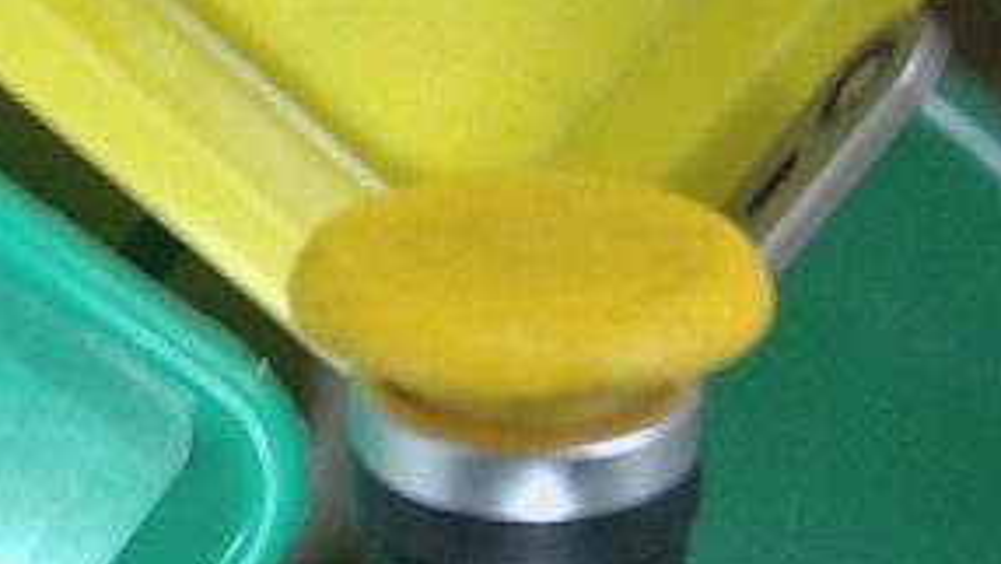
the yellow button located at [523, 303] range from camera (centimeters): 12.8
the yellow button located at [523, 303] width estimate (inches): 1.5
